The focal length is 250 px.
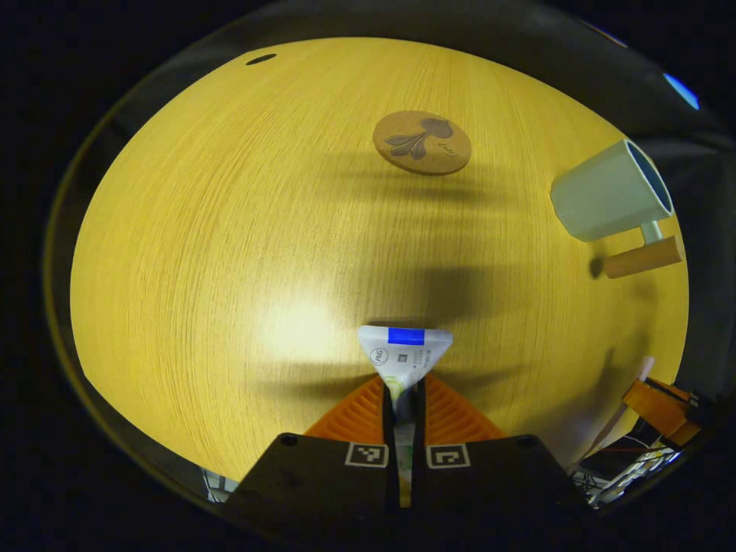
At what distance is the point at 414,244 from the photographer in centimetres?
15.6

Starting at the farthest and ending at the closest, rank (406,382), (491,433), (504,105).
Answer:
(504,105), (406,382), (491,433)

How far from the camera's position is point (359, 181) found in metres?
0.161

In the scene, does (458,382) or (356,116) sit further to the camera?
(356,116)

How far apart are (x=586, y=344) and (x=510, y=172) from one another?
0.631 feet

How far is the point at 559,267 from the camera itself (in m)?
0.158

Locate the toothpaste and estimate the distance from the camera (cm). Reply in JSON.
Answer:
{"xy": [403, 353], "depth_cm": 11.7}

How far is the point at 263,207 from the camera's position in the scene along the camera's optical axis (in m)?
0.154

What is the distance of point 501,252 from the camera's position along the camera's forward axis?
0.518ft

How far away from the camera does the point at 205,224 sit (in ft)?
0.492

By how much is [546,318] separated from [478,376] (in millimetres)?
76

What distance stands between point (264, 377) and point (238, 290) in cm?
6.5

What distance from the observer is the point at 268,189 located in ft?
0.513

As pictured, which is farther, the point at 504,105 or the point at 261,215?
the point at 504,105

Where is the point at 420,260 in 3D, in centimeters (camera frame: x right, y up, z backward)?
(3.3, 1.2, -15.4)

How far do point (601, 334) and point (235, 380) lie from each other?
0.314m

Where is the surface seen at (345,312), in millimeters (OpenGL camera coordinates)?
(-14, -25, -147)

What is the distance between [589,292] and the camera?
155mm
